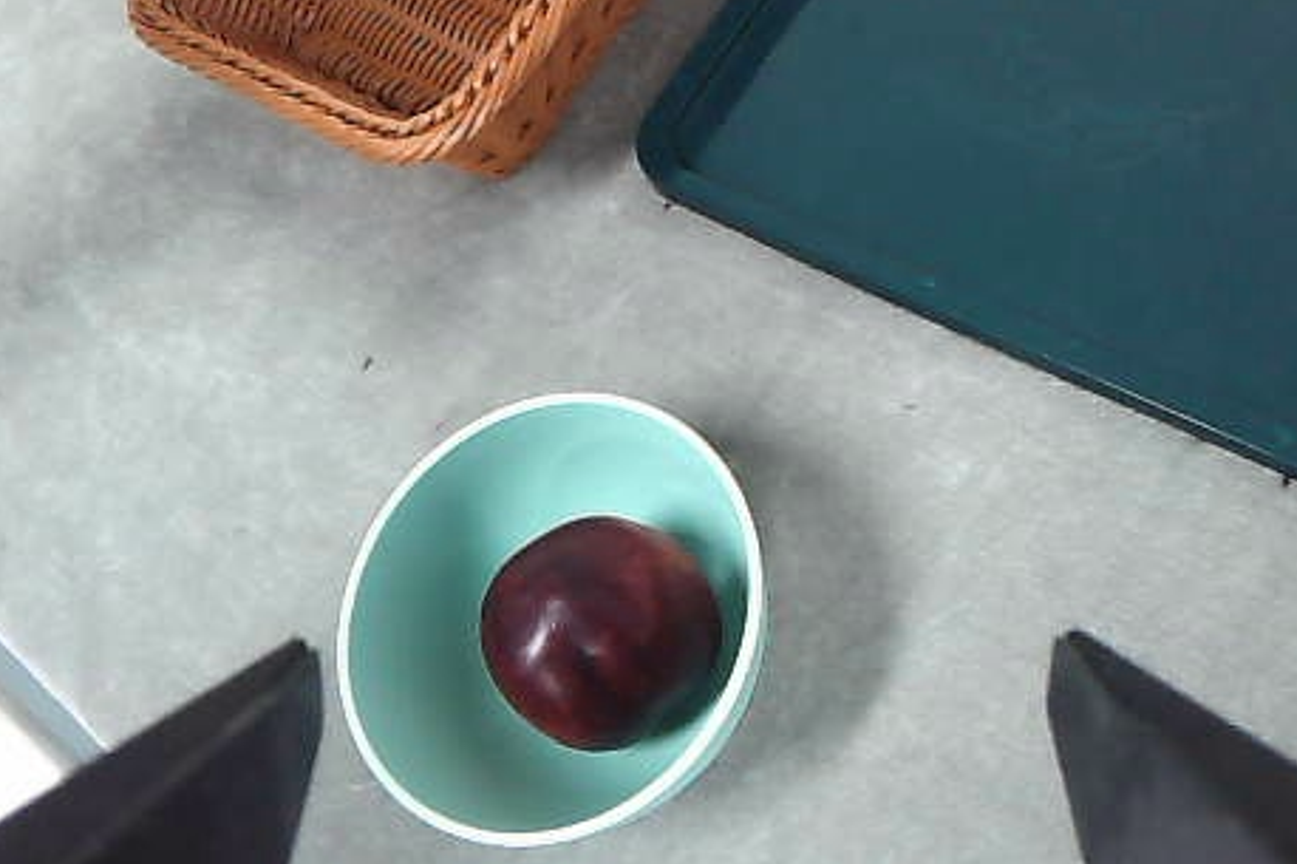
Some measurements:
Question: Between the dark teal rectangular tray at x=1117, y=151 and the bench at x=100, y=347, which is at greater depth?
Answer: the bench

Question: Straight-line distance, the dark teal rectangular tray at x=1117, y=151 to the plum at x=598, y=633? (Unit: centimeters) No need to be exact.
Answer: about 22 cm

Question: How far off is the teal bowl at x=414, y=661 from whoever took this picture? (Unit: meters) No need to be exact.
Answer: about 0.35 m

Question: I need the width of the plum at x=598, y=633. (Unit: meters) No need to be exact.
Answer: about 0.06 m

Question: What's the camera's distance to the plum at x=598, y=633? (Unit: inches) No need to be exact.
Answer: about 12 in

